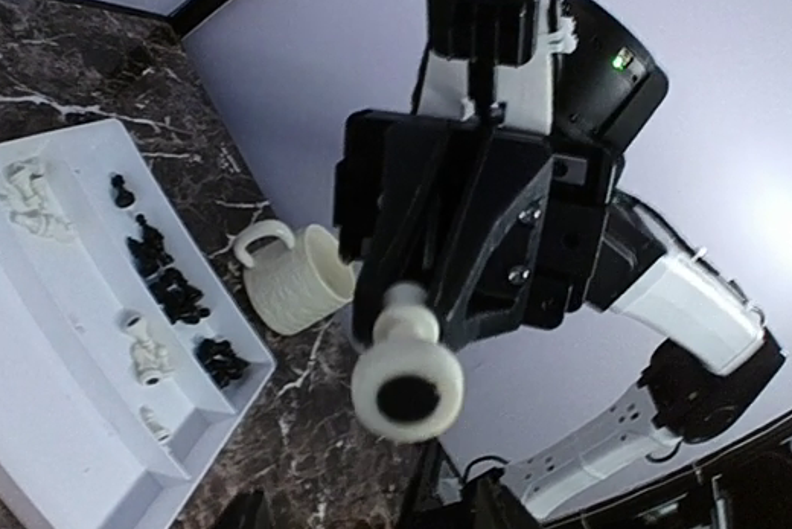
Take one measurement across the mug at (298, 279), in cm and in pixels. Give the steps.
True size ≈ 11.7 cm
Edge pixels: (269, 221), (319, 321)
Size in pixels = sqrt((319 - 269)^2 + (321 - 221)^2) = 112 px
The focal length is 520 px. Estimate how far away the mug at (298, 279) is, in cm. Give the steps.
Distance = focal length * true size / size in pixels = 520 * 11.7 / 112 = 54.3 cm
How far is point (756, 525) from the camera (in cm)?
54.4
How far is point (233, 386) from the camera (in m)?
0.424
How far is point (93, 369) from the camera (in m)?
0.299
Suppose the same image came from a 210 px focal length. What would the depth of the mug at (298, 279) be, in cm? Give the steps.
Distance = focal length * true size / size in pixels = 210 * 11.7 / 112 = 21.9 cm
